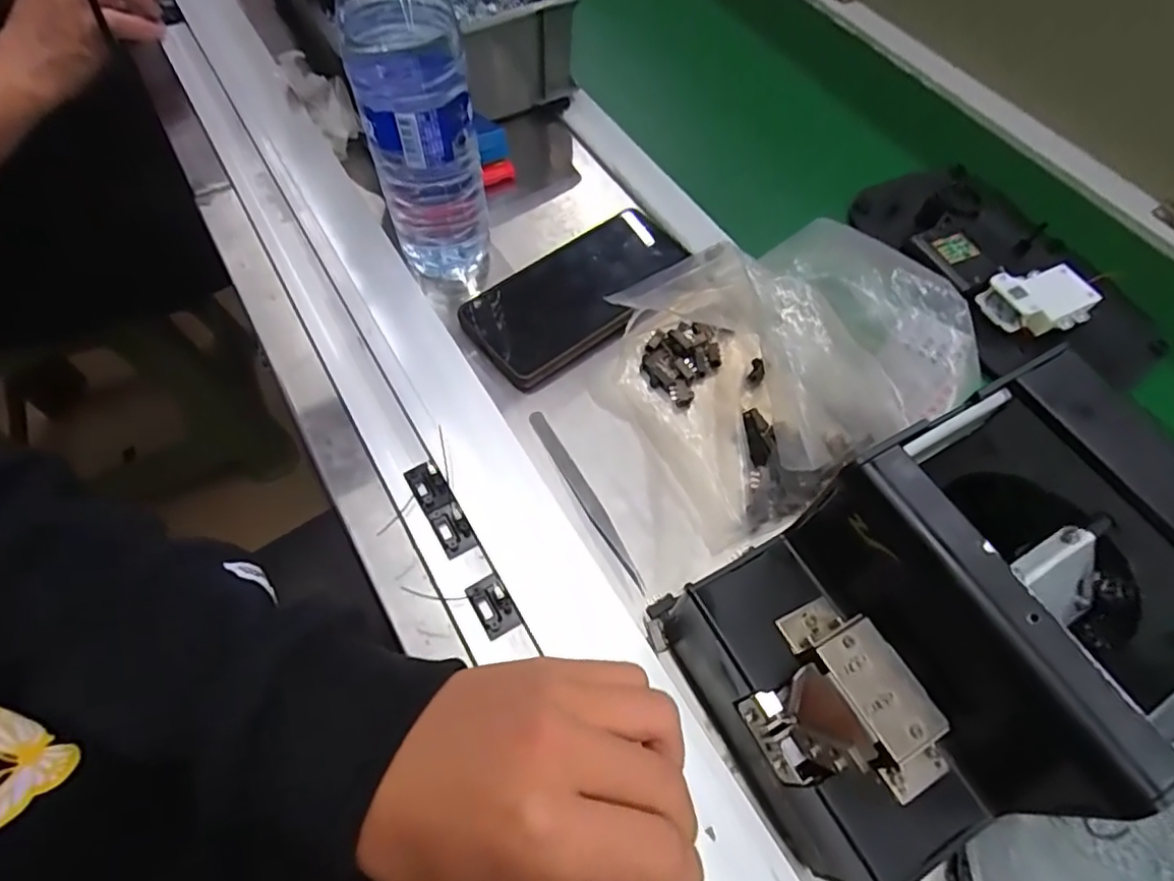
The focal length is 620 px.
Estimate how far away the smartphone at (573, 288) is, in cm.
43.9
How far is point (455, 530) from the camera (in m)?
0.323
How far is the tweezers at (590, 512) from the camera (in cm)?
37.2
